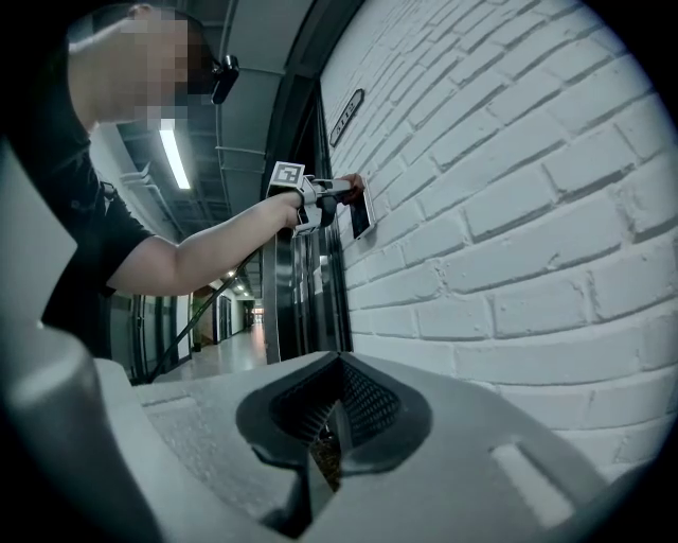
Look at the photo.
Q: When you look at this photo, can you tell me which of the two, the dark rectangle @ <360, 213> or the point at <442, 219>, is positioned farther away from the camera that took it? Format: JSON
A: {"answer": "dark rectangle @ <360, 213>"}
Q: How far into the scene is the point at <352, 199>, counting from the camera, in metres? Format: JSON
A: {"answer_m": 0.384}
Q: What distance is the point at <229, 298> from the camera at, in metres? Format: JSON
A: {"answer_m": 3.682}
Q: Given the point at <237, 160> and the point at <310, 313>, return the one farther from the camera. Format: JSON
A: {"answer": "point at <237, 160>"}
Q: the depth at the point at <444, 275>, in metres? Format: JSON
A: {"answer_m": 0.218}
Q: Camera-to-point at <238, 229> range, in metres? Format: JSON
A: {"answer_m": 0.253}
